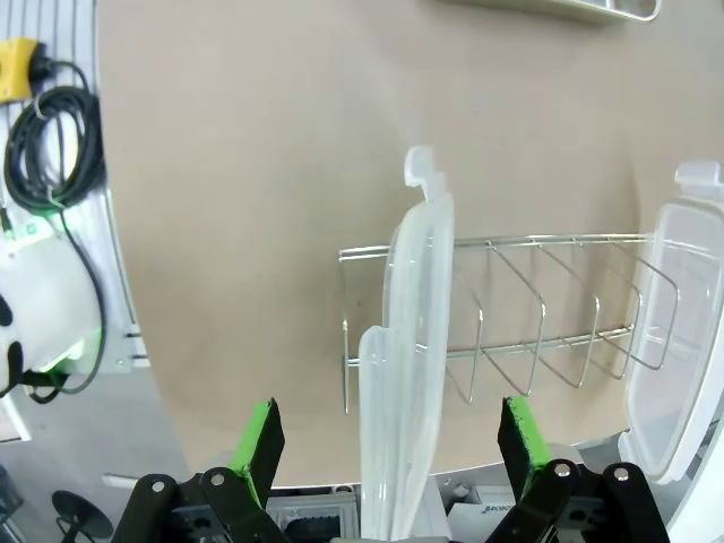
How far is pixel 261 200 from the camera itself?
0.917 ft

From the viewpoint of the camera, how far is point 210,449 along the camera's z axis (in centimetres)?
34.6

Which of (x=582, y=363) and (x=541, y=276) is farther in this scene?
(x=582, y=363)

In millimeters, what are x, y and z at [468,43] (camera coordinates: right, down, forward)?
(76, -170, 251)

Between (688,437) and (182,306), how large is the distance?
37.2 cm

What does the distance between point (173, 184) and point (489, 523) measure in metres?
1.66

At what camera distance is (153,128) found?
258mm

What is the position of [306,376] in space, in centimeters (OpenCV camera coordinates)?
(-4.5, 7.6, 32.4)

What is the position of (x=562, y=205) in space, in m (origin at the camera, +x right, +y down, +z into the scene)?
(0.157, -0.060, 0.291)

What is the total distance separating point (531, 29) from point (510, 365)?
27.4 cm

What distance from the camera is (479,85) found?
261 millimetres

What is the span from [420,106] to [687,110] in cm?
26.3

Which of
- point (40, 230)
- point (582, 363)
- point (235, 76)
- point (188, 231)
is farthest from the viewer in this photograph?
point (40, 230)

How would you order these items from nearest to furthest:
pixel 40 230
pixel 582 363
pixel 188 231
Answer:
pixel 188 231, pixel 582 363, pixel 40 230

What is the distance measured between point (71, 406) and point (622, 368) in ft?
5.92

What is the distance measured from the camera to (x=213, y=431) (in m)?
0.34

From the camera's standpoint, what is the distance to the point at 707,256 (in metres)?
0.19

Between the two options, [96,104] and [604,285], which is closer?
[604,285]

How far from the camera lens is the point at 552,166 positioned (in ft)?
0.92

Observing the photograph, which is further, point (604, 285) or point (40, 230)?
point (40, 230)

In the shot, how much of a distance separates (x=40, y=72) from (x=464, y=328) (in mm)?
543

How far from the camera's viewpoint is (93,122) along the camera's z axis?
1.122 feet

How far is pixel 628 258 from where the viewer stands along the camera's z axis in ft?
1.01
